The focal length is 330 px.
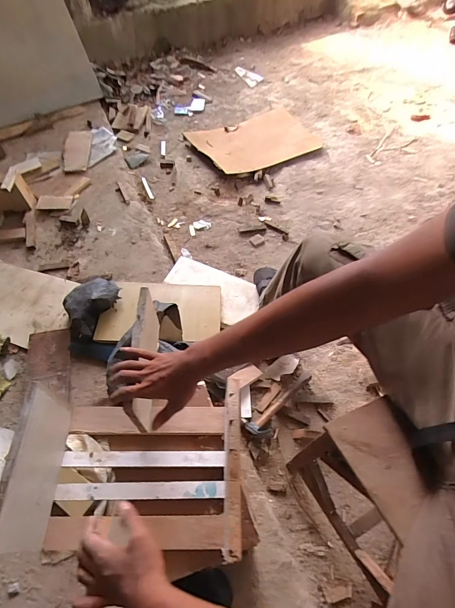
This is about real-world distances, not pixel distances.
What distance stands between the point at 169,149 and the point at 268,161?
467 millimetres

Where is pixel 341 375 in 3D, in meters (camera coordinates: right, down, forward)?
(0.342, 0.221, 0.994)

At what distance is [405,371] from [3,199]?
1.448 meters

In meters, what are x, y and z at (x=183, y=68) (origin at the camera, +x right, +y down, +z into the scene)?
(-0.253, -1.307, 2.032)

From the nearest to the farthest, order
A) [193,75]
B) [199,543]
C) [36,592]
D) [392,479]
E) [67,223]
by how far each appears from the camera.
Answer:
[392,479]
[199,543]
[36,592]
[67,223]
[193,75]

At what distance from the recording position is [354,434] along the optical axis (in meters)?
0.489

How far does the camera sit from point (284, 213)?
140.2cm

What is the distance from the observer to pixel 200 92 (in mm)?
1886

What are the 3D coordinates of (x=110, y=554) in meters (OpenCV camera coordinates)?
(-0.140, 0.301, 0.366)

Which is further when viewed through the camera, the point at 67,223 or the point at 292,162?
the point at 292,162

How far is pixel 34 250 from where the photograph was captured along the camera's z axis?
4.062 ft

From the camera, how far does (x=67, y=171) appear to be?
4.775ft

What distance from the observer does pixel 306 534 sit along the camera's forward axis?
0.752 metres

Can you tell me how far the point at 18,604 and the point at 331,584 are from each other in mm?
691

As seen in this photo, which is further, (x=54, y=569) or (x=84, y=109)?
(x=84, y=109)

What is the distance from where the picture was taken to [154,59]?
205.3cm

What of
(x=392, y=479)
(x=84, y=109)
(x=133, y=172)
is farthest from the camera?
(x=84, y=109)

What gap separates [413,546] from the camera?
38.3 cm

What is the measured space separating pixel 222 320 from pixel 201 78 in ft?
5.122

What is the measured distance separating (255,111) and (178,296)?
1247 mm

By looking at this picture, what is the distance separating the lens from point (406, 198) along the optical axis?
1.443m

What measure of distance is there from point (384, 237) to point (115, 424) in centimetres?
119.1

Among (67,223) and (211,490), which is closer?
(211,490)
